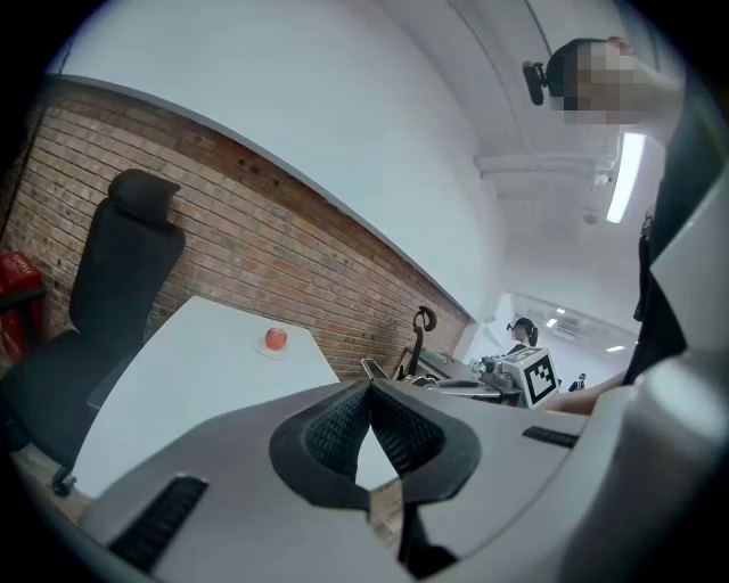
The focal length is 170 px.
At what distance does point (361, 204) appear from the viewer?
0.837 meters

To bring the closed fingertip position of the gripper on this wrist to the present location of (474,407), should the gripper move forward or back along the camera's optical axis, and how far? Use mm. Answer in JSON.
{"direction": "back", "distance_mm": 43}

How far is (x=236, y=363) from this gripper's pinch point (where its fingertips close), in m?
0.514

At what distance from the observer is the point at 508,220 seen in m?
2.247

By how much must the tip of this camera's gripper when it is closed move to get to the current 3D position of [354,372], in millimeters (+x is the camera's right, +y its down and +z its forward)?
(-115, 604, 1236)

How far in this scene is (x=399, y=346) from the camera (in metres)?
1.611

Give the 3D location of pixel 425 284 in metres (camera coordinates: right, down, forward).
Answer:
(0.545, -0.090, 1.578)

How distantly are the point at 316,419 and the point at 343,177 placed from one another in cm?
92.4

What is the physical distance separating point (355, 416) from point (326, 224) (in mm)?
953

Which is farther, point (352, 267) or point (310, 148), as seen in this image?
point (352, 267)

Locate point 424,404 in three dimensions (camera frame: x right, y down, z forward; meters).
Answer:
(0.028, 0.056, 0.075)

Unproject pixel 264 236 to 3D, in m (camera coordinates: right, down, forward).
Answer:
(-0.495, -0.277, 0.735)

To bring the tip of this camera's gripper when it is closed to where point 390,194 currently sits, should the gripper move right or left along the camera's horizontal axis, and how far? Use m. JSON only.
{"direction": "right", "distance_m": 0.122}

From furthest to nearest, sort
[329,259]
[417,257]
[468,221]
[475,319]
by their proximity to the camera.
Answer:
[475,319] → [468,221] → [417,257] → [329,259]

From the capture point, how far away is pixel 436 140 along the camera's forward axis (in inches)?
40.03

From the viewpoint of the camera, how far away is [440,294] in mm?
1791

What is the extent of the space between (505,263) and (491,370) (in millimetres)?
3203

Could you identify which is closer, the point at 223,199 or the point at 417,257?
the point at 223,199

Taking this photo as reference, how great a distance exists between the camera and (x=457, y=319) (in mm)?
2282

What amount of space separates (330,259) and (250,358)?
667 mm

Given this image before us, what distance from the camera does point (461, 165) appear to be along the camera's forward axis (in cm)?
126.3

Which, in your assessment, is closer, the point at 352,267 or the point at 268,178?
the point at 268,178

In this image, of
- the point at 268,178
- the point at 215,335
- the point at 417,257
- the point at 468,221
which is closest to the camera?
the point at 215,335

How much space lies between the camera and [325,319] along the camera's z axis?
1.055 m

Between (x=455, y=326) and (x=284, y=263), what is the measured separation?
7.652 feet

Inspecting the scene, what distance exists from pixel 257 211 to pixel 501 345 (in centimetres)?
557.0

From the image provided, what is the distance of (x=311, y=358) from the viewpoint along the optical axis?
2.188 feet
